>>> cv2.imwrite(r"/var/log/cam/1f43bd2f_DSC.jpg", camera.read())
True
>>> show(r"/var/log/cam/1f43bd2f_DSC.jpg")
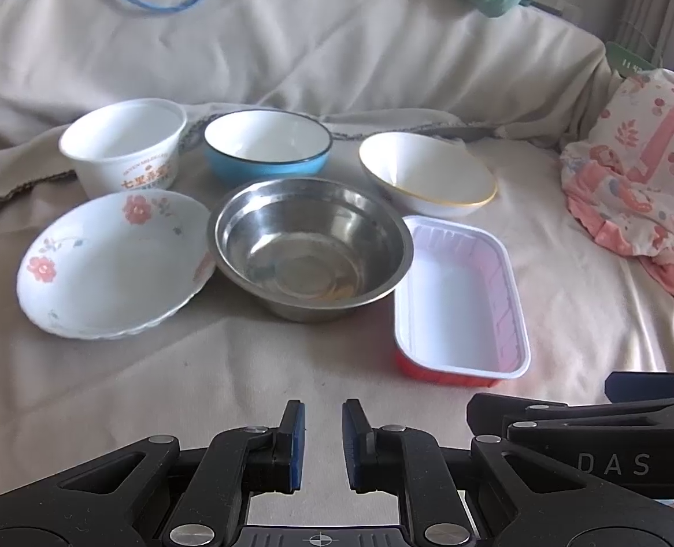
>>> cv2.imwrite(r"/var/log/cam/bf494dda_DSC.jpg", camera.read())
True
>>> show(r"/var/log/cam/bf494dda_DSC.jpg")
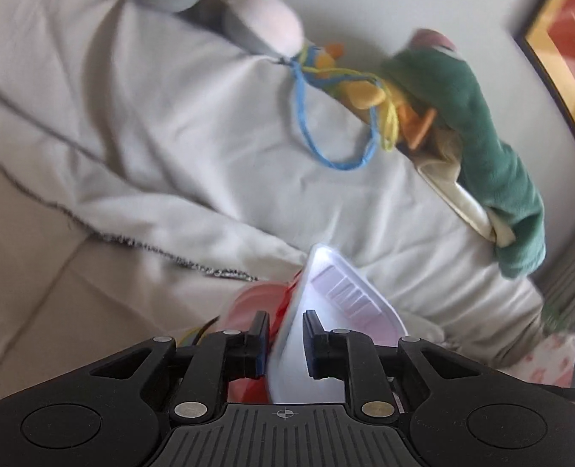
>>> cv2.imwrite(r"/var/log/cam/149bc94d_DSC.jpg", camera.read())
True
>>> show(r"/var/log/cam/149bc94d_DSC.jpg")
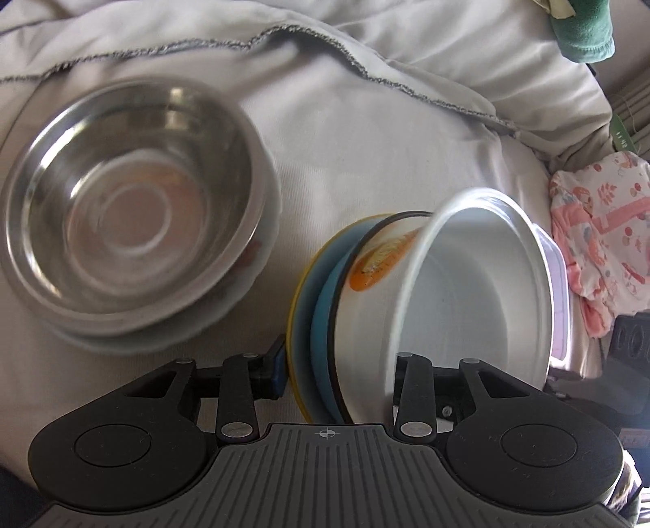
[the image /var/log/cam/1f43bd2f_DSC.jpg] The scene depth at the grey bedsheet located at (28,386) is 0.27 meters.
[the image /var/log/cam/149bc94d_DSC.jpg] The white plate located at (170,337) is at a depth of 0.14 meters.
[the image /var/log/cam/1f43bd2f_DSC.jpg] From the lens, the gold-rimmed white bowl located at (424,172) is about 0.50 meters away.
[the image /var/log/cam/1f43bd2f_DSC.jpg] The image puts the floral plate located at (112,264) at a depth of 0.36 meters.
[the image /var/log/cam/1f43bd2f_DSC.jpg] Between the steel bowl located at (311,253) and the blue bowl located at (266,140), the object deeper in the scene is the blue bowl.
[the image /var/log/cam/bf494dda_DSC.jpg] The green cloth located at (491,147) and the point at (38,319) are 0.68 meters apart.
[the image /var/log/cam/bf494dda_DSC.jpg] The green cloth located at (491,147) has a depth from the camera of 0.45 meters.
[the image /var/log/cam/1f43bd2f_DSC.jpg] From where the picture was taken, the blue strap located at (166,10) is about 0.49 meters away.
